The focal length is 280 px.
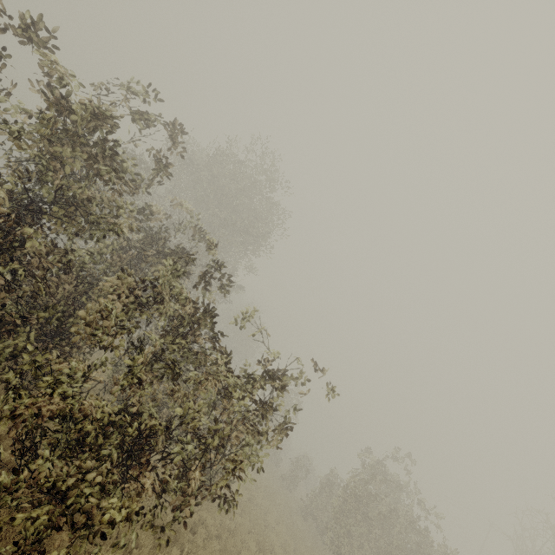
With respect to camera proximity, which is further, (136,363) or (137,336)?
(137,336)

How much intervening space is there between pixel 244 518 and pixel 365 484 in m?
6.78

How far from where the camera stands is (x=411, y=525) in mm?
14531

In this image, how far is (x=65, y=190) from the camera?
552 cm

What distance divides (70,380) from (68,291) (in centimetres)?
481

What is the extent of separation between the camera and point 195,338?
19.8 ft

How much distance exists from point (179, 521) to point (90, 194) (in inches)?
247

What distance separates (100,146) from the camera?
525cm

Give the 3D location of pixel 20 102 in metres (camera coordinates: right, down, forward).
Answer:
(-4.34, -2.95, 4.69)

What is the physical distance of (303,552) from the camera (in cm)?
1393

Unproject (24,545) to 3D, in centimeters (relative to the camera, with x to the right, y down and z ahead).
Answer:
(-316, 335, 347)

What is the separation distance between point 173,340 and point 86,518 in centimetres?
277

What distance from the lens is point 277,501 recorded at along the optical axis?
18.0 metres

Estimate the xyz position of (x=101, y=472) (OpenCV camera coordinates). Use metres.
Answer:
(-2.54, 2.82, 4.02)

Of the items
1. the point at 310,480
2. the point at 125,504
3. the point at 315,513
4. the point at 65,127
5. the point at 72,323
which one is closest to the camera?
the point at 125,504

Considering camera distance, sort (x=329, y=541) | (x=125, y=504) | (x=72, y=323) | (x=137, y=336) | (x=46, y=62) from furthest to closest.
(x=329, y=541) > (x=137, y=336) > (x=72, y=323) > (x=46, y=62) > (x=125, y=504)

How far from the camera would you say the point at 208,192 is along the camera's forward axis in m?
18.9

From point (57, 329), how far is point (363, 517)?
1915cm

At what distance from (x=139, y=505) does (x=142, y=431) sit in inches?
79.7

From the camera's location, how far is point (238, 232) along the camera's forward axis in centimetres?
1958

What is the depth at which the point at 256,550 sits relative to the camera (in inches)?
401

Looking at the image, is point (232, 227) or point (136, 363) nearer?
point (136, 363)

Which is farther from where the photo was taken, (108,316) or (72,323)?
(72,323)
